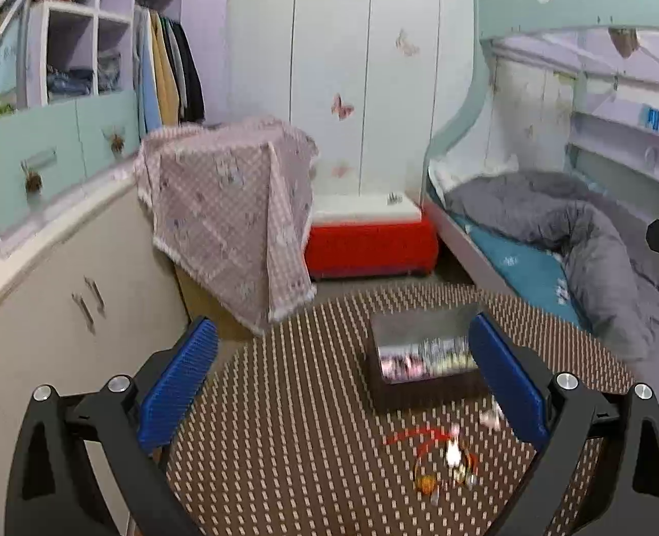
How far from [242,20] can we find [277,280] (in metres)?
1.316

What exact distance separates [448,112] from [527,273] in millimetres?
1061

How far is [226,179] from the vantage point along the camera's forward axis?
3.084ft

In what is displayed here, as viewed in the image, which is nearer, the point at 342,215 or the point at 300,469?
the point at 300,469

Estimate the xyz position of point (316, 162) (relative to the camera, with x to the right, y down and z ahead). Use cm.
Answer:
(-7.2, -57.0, 165.5)

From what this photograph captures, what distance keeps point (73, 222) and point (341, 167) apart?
1.384 m

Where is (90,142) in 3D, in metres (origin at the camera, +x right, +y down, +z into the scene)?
(-0.714, -0.339, 0.679)

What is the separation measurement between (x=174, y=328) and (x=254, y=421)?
3.315 ft

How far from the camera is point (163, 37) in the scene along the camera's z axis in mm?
871

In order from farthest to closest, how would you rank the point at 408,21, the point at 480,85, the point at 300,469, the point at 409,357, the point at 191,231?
the point at 480,85 > the point at 408,21 > the point at 191,231 > the point at 409,357 > the point at 300,469

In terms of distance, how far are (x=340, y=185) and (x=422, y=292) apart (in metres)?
1.358

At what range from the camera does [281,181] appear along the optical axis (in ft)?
3.100

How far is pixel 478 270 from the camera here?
118.7 cm

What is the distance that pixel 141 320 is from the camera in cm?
88.5

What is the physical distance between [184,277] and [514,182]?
1.607 meters

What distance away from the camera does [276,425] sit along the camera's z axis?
0.289 metres

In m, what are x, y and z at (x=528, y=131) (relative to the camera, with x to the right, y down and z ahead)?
(1.274, -0.836, 1.588)

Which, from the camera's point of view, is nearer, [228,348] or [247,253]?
[247,253]

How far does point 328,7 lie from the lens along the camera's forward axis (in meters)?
1.196

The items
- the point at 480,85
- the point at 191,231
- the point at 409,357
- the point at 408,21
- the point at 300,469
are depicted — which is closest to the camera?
the point at 300,469

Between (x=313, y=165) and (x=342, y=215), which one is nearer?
(x=342, y=215)

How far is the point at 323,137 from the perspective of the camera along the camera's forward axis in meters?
1.581

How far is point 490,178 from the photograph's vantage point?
58.66 inches
